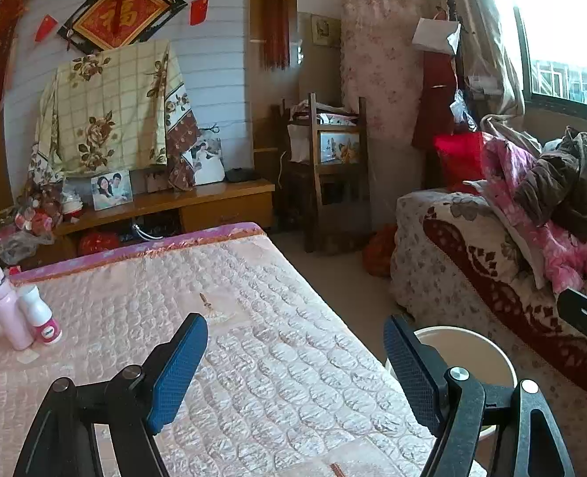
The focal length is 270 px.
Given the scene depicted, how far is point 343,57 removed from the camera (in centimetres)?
146.1

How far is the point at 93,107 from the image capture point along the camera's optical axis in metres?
1.088

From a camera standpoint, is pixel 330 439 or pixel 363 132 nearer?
pixel 330 439

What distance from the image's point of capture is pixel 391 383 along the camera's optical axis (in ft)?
0.949

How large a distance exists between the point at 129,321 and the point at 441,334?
0.602 m

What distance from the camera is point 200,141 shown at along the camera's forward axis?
5.129 feet

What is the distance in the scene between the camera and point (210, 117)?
1.537 metres

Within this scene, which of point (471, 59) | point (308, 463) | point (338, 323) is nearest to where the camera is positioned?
point (308, 463)

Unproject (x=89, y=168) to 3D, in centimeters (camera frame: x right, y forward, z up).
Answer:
(-118.0, 121.7, 42.1)

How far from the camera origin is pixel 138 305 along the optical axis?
0.442 meters

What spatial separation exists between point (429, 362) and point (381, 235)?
139.2 centimetres

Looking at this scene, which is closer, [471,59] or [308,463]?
[308,463]

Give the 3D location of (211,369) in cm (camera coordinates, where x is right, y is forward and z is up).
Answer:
(-11.0, 32.0, -17.3)

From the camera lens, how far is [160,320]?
0.408 metres

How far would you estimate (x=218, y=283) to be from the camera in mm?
518

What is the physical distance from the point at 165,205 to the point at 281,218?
0.796m

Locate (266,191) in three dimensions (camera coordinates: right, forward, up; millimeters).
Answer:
(-155, 1522, 265)

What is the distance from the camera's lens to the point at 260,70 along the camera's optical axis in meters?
1.545

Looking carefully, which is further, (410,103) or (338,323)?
(410,103)

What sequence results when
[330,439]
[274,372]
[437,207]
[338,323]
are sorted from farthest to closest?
[437,207] > [338,323] > [274,372] > [330,439]

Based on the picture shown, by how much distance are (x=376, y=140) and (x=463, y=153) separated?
2.557 feet

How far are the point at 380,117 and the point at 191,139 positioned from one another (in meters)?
1.131

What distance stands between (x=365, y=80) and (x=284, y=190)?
90.7 cm
